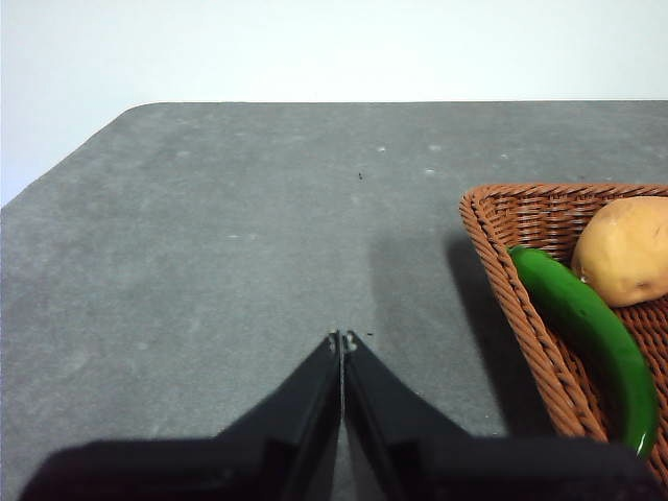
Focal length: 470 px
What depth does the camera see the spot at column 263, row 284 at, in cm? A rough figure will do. 35 cm
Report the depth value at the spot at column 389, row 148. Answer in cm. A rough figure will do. 57 cm
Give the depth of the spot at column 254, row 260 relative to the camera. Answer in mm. 374 mm
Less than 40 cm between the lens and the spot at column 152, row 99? no
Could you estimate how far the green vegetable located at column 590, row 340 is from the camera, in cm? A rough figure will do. 25 cm
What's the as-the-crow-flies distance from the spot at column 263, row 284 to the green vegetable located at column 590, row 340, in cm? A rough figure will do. 21 cm
